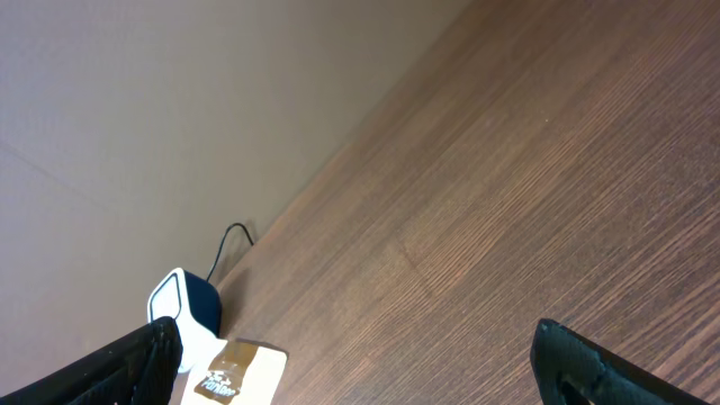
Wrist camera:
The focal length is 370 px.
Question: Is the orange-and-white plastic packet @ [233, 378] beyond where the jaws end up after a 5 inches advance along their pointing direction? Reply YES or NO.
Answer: YES.

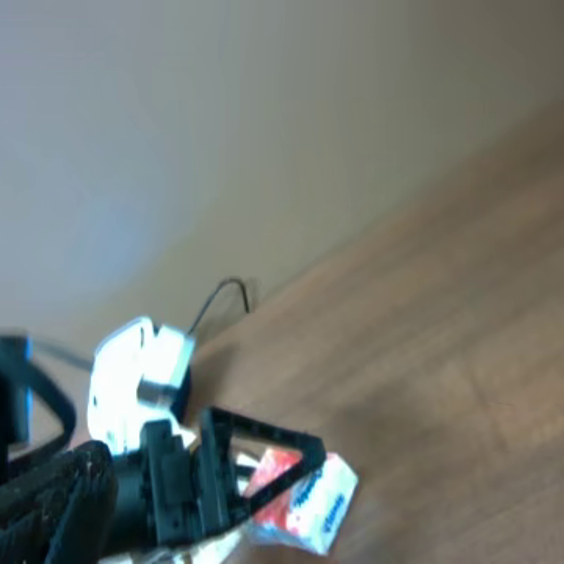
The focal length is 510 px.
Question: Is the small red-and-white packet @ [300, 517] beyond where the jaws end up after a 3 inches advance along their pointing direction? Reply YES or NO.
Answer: YES.

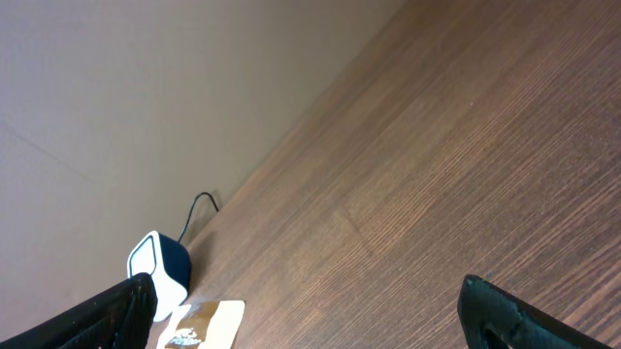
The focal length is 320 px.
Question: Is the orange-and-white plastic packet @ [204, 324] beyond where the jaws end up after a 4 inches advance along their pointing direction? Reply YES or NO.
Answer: YES.

